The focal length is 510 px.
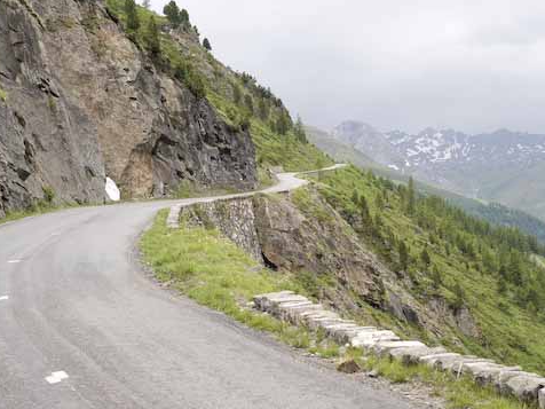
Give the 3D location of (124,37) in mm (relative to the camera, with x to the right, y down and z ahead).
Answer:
(-16423, -18547, 57313)

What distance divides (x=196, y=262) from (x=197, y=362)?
29.4 ft

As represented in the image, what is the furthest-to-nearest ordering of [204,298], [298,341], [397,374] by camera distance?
[204,298], [298,341], [397,374]

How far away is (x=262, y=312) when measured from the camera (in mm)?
14253

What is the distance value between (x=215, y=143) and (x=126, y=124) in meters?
19.8

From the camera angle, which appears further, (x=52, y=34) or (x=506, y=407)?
(x=52, y=34)

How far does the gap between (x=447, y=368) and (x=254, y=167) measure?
71.1 m

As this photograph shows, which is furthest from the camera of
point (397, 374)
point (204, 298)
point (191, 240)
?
point (191, 240)

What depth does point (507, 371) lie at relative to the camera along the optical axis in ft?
28.9

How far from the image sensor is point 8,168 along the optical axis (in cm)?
3279

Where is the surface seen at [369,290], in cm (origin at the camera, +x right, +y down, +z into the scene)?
(1086, 963, 5660)

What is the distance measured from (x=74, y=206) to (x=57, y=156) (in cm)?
478

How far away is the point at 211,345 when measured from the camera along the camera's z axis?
11242 mm

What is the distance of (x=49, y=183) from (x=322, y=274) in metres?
24.3

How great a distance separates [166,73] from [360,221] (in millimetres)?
34903

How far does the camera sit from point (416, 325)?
6173cm

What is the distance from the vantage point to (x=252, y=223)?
4498cm

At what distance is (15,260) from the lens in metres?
19.8

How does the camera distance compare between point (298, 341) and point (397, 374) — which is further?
point (298, 341)

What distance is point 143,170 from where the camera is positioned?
52662mm

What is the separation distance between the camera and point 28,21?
44222mm

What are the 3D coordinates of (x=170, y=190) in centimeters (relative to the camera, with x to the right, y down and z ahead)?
(-1101, -148, 5534)

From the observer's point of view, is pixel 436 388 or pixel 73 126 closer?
pixel 436 388
